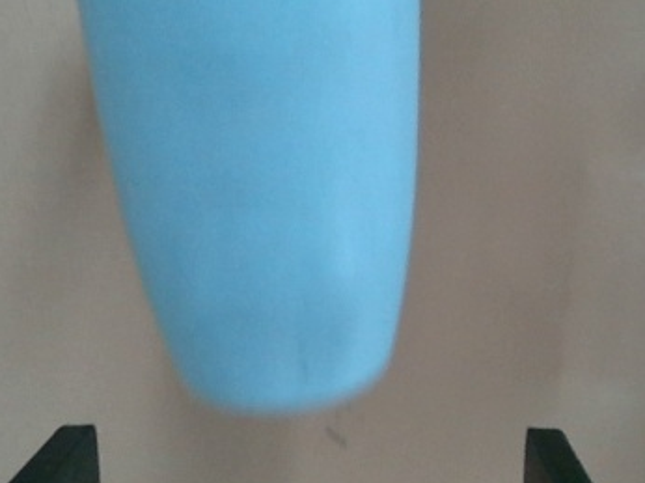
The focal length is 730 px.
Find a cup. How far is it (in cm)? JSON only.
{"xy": [252, 13], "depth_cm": 13.6}
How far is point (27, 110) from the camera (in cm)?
44.5
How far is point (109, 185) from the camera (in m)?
0.458
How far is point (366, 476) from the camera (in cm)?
50.2
